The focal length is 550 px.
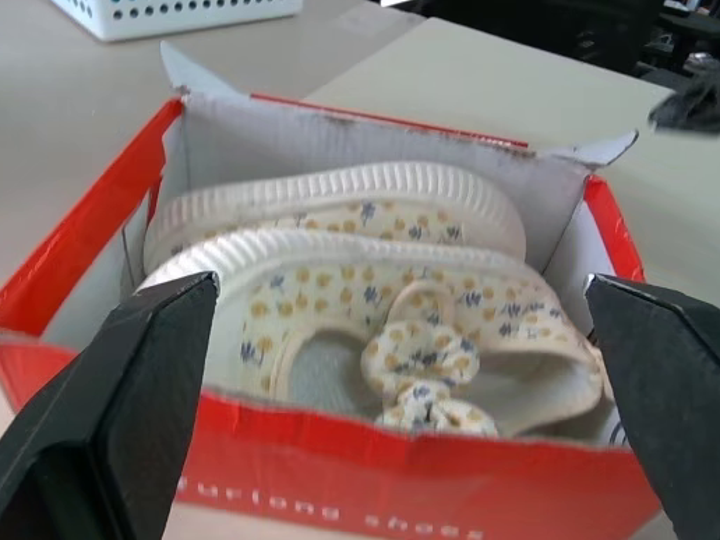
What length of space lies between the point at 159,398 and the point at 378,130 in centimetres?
19.1

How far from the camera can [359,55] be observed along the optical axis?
1.693 ft

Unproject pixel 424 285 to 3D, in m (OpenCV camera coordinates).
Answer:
(0.023, 0.005, 0.194)

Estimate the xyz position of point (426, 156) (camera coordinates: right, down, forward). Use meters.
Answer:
(0.030, -0.050, 0.246)

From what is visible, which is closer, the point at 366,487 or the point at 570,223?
the point at 366,487

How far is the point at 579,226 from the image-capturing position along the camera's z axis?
9.57 inches

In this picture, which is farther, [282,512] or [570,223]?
[570,223]

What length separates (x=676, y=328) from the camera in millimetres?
76

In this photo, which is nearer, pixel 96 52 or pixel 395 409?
pixel 395 409

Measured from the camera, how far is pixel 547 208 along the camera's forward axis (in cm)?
25.1

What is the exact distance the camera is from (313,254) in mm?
188

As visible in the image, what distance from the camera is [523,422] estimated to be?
0.619 ft

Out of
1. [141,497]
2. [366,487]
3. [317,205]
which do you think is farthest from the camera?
[317,205]

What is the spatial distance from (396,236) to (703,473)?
0.518ft

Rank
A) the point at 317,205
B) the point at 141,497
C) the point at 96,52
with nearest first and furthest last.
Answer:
the point at 141,497, the point at 317,205, the point at 96,52

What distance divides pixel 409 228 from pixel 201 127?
10.9 centimetres

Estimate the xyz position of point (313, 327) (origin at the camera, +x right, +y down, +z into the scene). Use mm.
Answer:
(-16, 19, 186)

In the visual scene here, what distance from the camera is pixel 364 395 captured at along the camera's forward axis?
19.1 centimetres

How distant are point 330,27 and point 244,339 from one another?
471mm

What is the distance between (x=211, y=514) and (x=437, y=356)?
0.307 feet

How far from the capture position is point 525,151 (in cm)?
23.9

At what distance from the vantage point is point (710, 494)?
0.223 ft

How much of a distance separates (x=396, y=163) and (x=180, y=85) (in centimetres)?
11.0
